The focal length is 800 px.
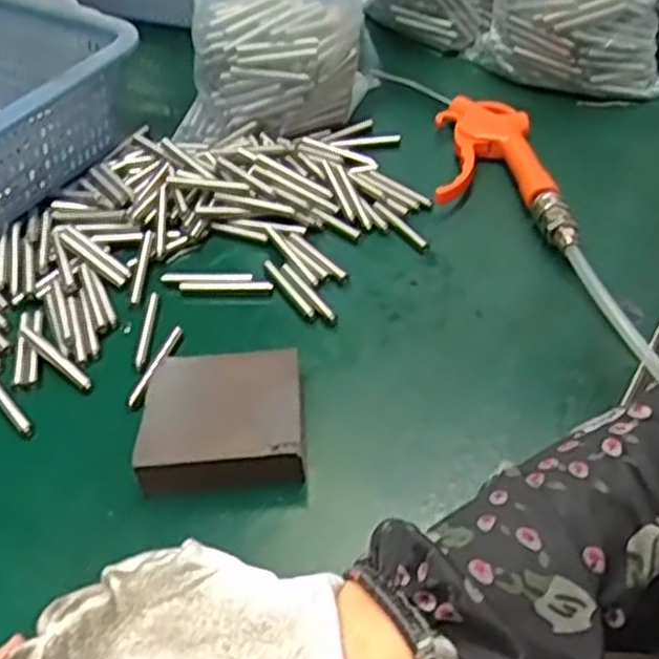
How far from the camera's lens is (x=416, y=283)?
1.660ft

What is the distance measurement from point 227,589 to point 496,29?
55.8 centimetres

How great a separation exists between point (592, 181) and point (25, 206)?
16.97 inches

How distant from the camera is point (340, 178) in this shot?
1.876 feet

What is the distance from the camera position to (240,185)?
0.554 m

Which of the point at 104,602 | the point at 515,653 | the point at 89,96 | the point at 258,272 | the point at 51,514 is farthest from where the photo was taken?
the point at 89,96

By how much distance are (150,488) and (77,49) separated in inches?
14.75

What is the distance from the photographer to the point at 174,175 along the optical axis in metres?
0.566

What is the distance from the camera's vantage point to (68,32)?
1.991 feet

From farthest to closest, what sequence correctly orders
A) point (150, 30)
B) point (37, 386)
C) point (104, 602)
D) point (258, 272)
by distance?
point (150, 30), point (258, 272), point (37, 386), point (104, 602)

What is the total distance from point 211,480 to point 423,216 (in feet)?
0.805

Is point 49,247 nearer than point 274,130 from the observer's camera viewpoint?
Yes

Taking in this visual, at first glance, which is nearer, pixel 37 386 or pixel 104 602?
pixel 104 602

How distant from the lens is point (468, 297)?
495 mm

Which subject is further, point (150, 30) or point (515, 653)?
point (150, 30)

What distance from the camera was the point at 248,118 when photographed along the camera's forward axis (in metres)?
0.604

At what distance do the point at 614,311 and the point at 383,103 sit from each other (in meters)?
0.314

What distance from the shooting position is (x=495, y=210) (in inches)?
21.98

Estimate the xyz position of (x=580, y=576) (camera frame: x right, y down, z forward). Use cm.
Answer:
(8.1, 7.9, 26.0)

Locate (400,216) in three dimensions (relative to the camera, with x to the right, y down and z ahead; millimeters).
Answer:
(49, -78, 551)

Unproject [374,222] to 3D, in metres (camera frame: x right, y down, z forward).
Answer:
(0.031, -0.073, 0.546)

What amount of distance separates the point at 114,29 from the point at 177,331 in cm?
25.2

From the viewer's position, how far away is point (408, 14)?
28.05 inches
